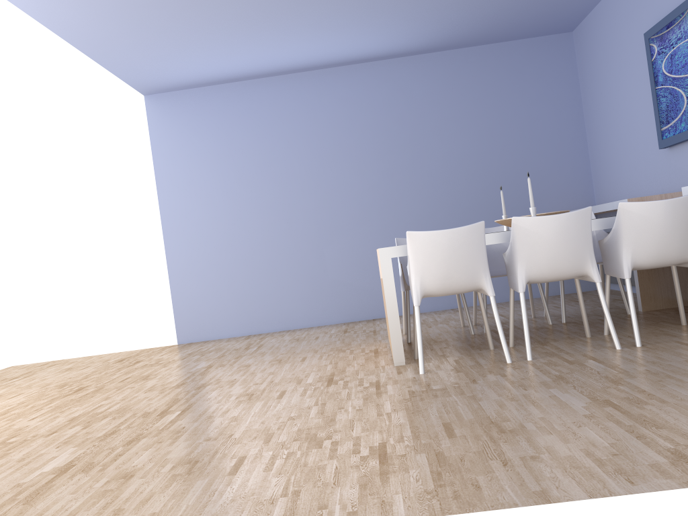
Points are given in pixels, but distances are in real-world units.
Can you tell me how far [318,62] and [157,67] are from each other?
1.58 meters

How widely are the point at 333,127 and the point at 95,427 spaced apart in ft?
13.5

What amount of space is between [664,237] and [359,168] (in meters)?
3.53

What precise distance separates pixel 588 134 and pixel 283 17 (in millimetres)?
3348

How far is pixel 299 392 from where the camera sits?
127 inches

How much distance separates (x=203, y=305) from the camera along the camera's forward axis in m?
6.38

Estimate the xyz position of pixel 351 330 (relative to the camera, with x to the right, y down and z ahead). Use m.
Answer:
(0.07, 0.68, 5.62)

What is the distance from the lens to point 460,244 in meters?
3.29

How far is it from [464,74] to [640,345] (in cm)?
387

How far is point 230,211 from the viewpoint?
6364 millimetres

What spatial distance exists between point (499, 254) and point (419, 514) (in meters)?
3.46

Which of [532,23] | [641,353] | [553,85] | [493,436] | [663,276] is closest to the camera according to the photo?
[493,436]

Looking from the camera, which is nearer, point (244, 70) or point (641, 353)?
point (641, 353)

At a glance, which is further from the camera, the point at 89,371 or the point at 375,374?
the point at 89,371

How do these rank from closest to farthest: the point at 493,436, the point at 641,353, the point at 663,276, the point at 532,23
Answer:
1. the point at 493,436
2. the point at 641,353
3. the point at 663,276
4. the point at 532,23

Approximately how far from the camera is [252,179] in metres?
6.35

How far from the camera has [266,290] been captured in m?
6.35

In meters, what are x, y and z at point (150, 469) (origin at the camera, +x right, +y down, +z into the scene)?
(-0.73, 0.80, 2.25)

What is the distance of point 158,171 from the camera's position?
21.0ft

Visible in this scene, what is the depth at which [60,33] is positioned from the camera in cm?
459

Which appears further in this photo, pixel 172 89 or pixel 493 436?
pixel 172 89

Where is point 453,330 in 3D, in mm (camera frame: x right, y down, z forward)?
(870, 575, 4746)

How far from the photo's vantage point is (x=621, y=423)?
6.73ft
